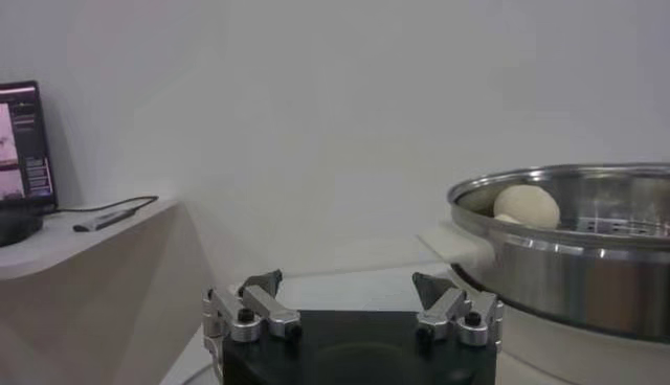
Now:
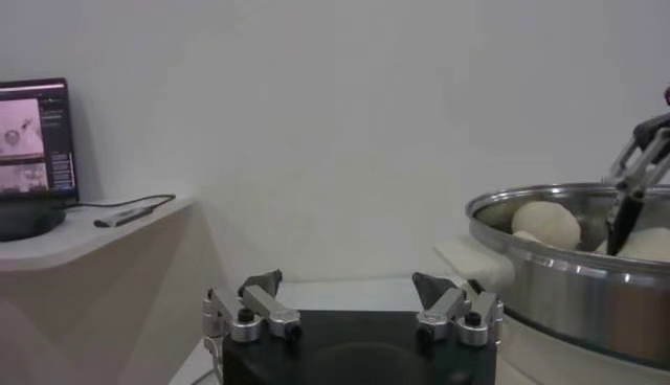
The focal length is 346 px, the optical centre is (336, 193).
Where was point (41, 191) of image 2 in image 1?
[16, 199]
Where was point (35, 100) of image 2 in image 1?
[5, 105]
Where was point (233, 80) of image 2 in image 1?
[212, 76]
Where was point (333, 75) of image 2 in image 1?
[312, 68]
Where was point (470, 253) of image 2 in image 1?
[453, 238]
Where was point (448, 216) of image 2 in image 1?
[434, 204]
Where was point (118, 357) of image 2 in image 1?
[109, 363]
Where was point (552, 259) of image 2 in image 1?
[531, 240]
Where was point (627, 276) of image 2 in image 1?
[602, 251]
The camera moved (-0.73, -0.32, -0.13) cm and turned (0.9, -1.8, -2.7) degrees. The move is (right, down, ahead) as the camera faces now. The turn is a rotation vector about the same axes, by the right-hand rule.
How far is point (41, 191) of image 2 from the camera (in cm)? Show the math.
Same point in image 1: (16, 199)
Lens distortion: small
With the camera's turn undone = (16, 199) rotated by (-0.9, 1.8, 2.7) degrees = (36, 190)
Parallax in x = 36 - 41 = -5 px, too small to triangulate
Estimated depth ~ 68.3 cm
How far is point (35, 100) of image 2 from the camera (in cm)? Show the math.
Same point in image 1: (5, 105)
Lens distortion: small
With the camera's turn undone = (5, 105) rotated by (-0.9, 1.8, 2.7) degrees = (31, 98)
Parallax in x = 31 - 35 = -4 px, too small to triangulate
Estimated depth ~ 67.4 cm
